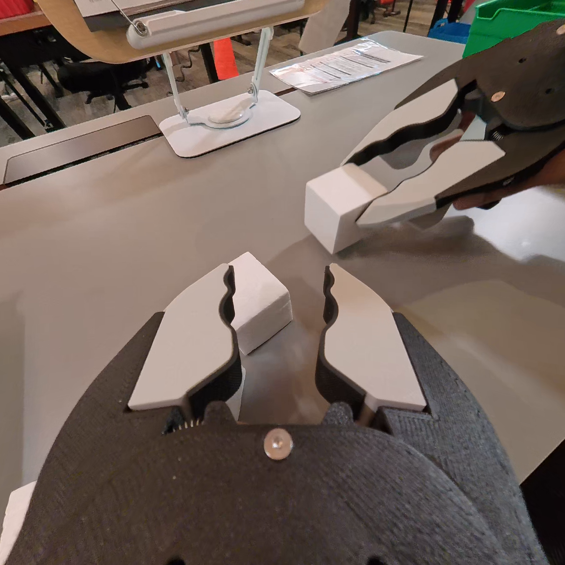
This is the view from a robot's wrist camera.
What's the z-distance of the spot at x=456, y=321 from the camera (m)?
Around 0.189 m.
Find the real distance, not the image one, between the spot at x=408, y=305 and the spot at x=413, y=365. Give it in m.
Around 0.146 m.
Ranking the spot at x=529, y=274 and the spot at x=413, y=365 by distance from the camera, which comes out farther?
The spot at x=529, y=274.
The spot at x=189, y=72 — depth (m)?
Around 2.914 m.
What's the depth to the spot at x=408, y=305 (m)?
Around 0.200 m.
